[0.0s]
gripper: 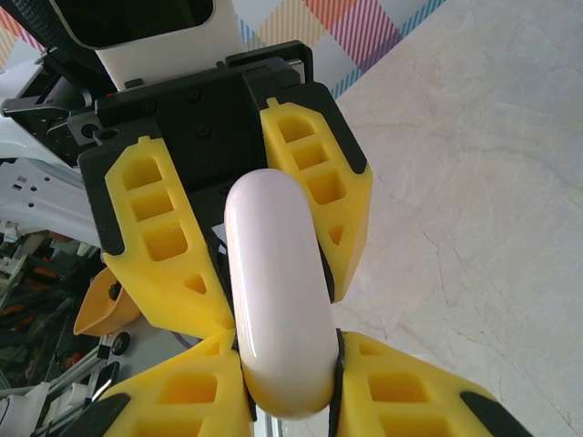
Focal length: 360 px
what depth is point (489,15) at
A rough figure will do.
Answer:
approx. 18 in
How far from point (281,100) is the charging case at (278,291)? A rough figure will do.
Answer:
approx. 3 in
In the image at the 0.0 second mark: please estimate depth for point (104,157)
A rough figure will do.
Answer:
approx. 4 in
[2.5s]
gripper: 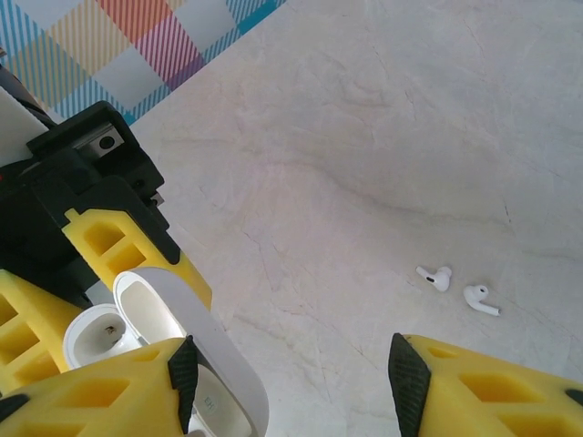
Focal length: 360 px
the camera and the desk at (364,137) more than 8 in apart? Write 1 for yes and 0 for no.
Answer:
1
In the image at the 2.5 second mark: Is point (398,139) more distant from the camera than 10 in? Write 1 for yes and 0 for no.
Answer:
1
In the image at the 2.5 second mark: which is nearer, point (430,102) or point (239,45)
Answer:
point (430,102)
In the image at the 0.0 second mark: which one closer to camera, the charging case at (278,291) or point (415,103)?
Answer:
the charging case at (278,291)
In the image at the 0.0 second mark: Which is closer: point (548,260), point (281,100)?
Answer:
point (281,100)
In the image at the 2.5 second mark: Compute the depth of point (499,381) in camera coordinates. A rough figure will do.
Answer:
approx. 3 in
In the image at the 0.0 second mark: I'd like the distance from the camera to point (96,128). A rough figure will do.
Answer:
approx. 5 in
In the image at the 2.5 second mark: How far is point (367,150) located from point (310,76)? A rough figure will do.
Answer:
approx. 7 in
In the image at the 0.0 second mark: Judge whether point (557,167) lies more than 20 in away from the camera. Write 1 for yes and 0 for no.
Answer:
0
